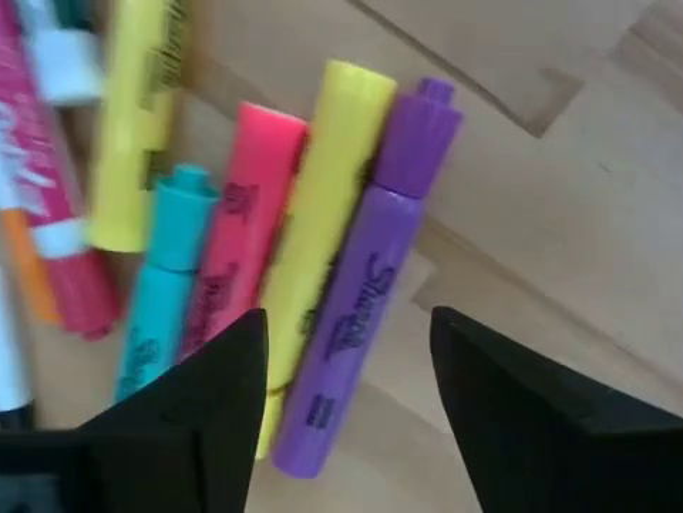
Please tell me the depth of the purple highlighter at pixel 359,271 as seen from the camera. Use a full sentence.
Relative to the camera, the purple highlighter at pixel 359,271 sits at a depth of 12.5 centimeters.
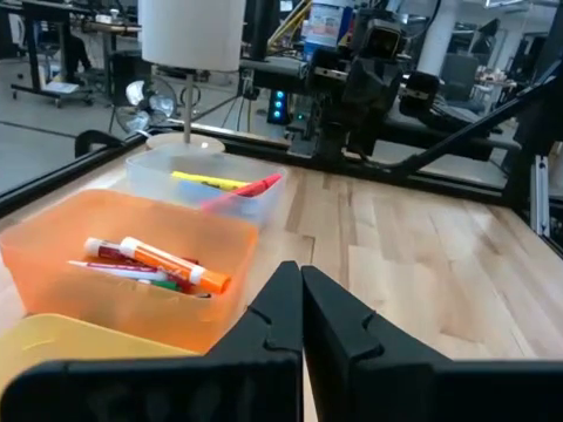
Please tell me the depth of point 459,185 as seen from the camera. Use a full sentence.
Relative to the camera, point 459,185 sits at a depth of 70.3 centimeters.
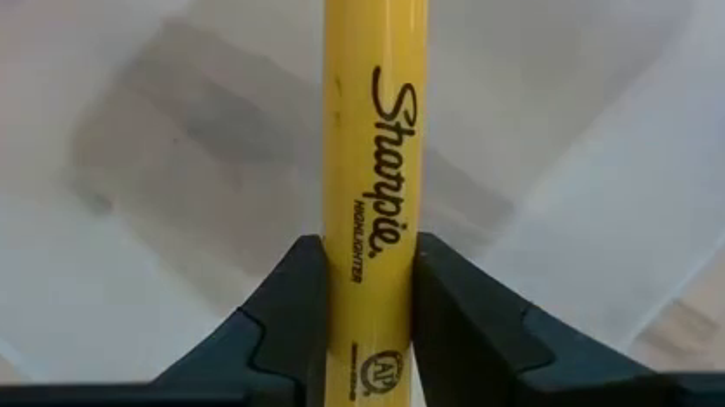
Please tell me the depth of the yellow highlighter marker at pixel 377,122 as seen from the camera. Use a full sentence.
Relative to the camera, the yellow highlighter marker at pixel 377,122 sits at a depth of 8.7 centimeters.
